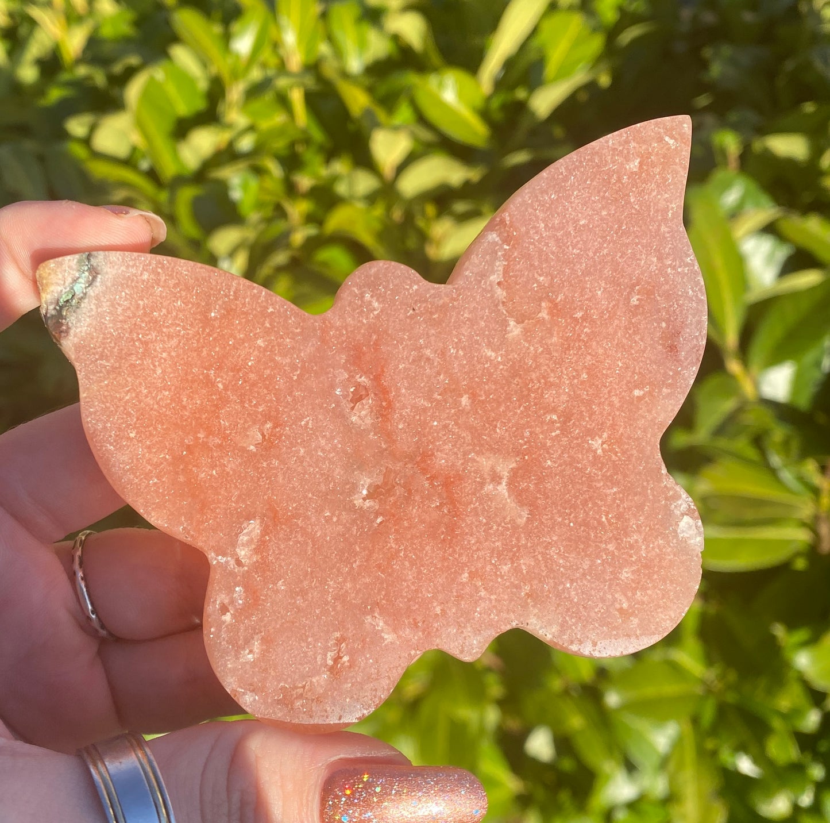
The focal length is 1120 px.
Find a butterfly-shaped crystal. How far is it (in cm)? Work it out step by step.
Location: (412, 436)
Endpoints: (123, 496), (695, 366)
Size in the image = √((695 − 123)² + (496 − 366)²) = 587 px
Physical size ≈ 9.4 cm
Depth = focal length × physical size ÷ size in the image = 1120 × 9.4 ÷ 587 = 17.9 cm
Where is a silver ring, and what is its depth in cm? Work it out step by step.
Location: (83, 587)
Endpoints: (74, 538), (99, 636)
Size in the image = √((99 − 74)² + (636 − 538)²) = 101 px
Physical size ≈ 1.9 cm
Depth = focal length × physical size ÷ size in the image = 1120 × 1.9 ÷ 101 = 21.1 cm
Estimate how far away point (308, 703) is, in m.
0.17
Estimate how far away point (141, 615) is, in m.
0.21
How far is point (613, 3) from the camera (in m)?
0.24
